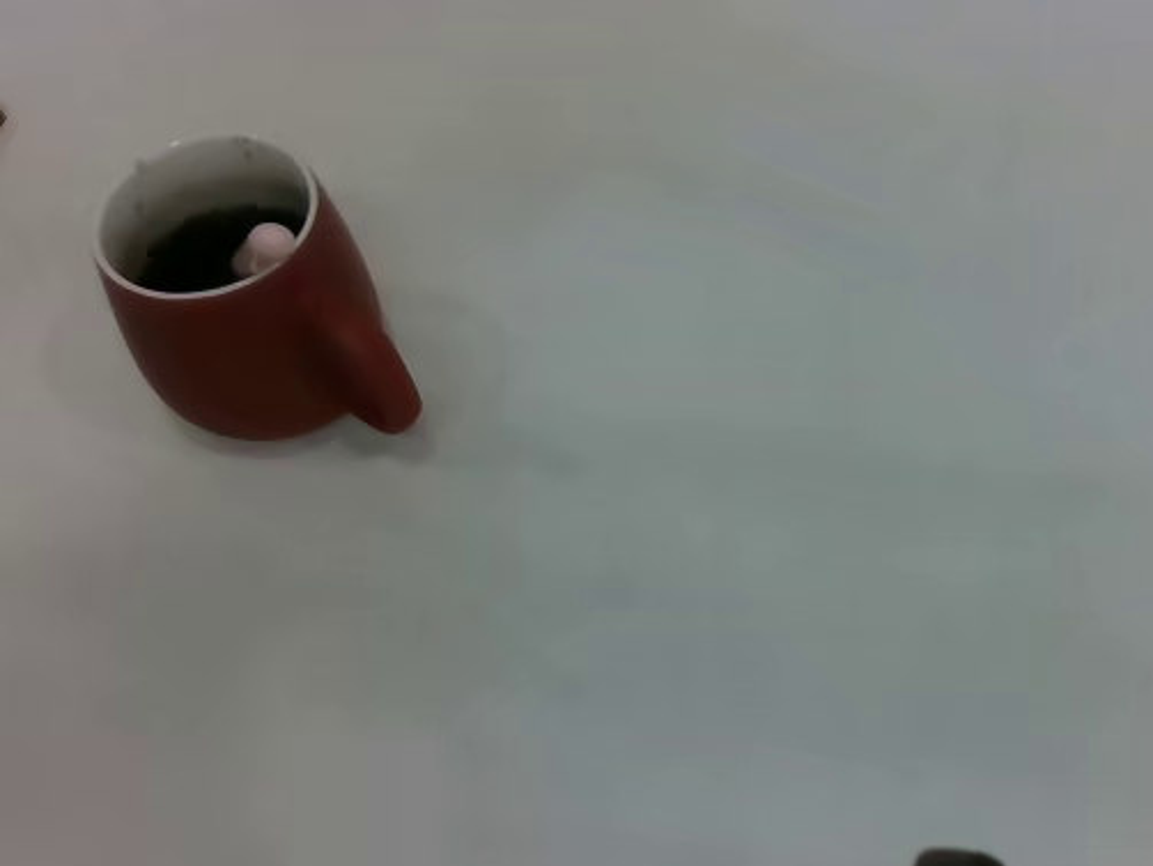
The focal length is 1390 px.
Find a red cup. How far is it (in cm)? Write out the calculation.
Position in the image: (242, 325)
Edges: (178, 146), (302, 435)
Span in the image = sqrt((302 - 178)^2 + (435 - 146)^2) = 314 px
True span: about 12.0 cm
Depth = focal length * true span / span in the image = 1390 * 12.0 / 314 = 53.1 cm
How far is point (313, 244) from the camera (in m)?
0.523
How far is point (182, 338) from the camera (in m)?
0.534
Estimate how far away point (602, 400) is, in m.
0.584
